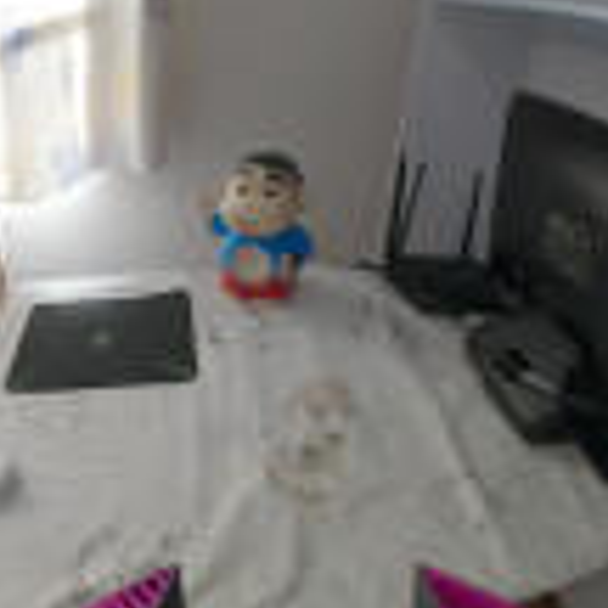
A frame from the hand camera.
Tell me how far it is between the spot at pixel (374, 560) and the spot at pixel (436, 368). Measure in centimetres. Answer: Roughly 32.5 centimeters.
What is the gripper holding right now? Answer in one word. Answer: Nothing
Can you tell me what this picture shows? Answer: A table covered with a white patterned cloth holds a cartoon boy figure in blue and red, a flat black item with green marks, a clear object in the middle, and a black router and dark screen on the right, with two magenta gripper tips at the bottom edge.
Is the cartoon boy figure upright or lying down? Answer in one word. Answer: Upright
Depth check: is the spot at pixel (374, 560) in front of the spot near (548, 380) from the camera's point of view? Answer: Yes.
